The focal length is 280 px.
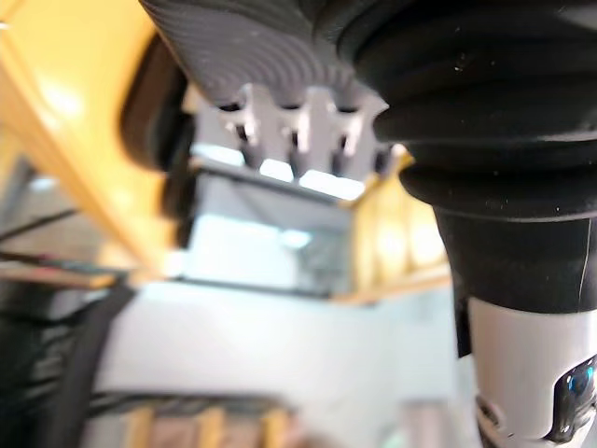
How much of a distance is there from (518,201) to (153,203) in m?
0.658

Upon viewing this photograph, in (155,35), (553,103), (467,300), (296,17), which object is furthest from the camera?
(155,35)

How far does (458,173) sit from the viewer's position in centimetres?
6.9

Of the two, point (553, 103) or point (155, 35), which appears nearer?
point (553, 103)

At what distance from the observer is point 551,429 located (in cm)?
9.3

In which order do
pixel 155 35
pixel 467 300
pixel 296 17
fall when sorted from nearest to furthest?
1. pixel 296 17
2. pixel 467 300
3. pixel 155 35

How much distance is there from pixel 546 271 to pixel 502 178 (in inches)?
1.18

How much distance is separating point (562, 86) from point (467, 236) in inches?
1.63

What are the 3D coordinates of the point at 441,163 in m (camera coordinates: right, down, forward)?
(0.034, -0.017, 0.071)

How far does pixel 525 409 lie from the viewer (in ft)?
0.304

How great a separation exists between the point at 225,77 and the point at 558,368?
140 mm

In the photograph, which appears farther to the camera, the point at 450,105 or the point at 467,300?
the point at 467,300

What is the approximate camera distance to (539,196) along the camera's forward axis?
2.23 inches

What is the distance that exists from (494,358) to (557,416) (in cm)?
2.7

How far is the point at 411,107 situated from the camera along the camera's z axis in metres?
0.062

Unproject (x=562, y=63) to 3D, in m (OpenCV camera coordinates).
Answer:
(0.043, -0.028, 0.047)

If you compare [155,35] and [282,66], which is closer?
[282,66]

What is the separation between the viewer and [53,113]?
223mm

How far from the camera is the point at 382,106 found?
14.9 cm

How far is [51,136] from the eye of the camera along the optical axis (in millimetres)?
251

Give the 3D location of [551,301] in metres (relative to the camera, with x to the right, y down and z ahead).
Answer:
(0.065, 0.019, 0.075)

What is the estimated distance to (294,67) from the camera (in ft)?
0.290
